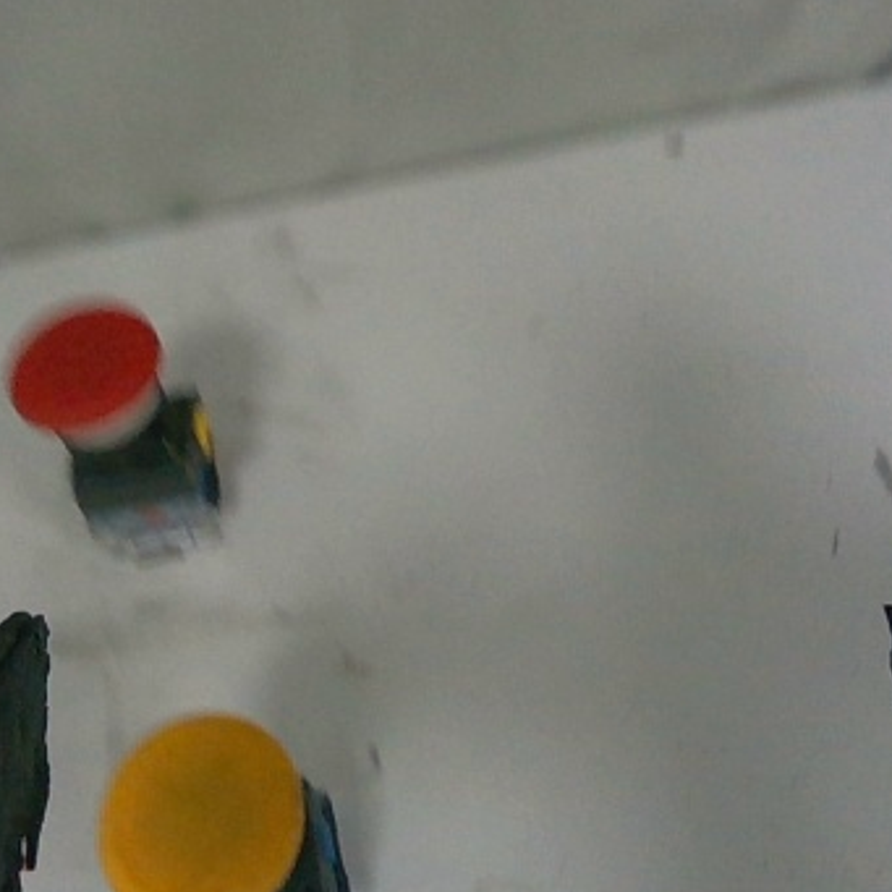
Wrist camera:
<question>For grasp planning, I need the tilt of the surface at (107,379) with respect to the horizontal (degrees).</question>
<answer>6 deg.</answer>
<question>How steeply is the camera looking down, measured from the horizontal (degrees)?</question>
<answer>60 deg.</answer>
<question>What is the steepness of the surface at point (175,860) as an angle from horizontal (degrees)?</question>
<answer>6 deg.</answer>
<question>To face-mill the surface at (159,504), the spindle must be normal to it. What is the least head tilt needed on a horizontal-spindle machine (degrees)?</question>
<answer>3 deg.</answer>
